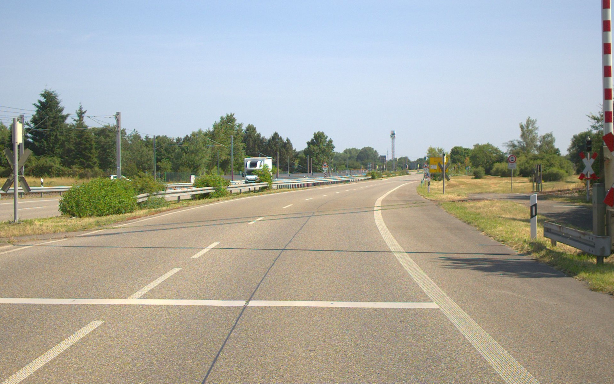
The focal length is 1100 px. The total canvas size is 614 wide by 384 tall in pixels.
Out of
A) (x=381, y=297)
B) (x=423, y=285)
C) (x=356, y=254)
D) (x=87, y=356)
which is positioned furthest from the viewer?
(x=356, y=254)

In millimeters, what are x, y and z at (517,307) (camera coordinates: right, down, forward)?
(2415, 1344, 12426)

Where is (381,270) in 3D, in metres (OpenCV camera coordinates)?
(1.19, 1.26, 16.89)

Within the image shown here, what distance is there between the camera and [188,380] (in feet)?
26.3

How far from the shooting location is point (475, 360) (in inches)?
356

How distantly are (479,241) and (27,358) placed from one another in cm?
1587

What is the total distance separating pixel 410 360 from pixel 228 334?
2014 millimetres

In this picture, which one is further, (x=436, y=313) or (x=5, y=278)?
(x=5, y=278)

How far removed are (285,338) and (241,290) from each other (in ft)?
13.2

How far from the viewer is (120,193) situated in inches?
1520

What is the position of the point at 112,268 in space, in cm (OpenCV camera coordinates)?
(-300, 124, 1708)

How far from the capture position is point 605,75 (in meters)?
19.5

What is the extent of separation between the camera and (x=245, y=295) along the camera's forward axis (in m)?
13.5

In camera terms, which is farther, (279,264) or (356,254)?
(356,254)

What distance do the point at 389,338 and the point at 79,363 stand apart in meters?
2.96

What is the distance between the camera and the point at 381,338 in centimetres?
1018

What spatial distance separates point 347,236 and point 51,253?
25.1 feet

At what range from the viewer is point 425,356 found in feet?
30.4

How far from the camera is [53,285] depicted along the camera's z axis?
14.4 m

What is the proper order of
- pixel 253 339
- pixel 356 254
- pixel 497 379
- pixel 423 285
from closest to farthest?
1. pixel 497 379
2. pixel 253 339
3. pixel 423 285
4. pixel 356 254

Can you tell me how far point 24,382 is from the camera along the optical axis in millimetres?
7830

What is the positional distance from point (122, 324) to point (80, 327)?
43 centimetres

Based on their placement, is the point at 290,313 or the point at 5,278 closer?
the point at 290,313
